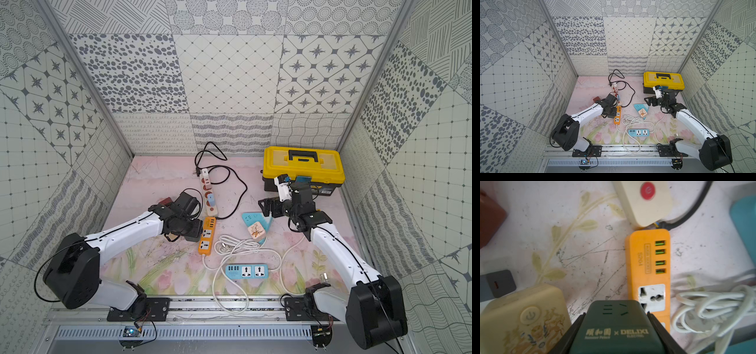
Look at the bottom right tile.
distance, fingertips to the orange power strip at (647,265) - 7 centimeters.
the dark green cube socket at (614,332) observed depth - 6 centimeters.
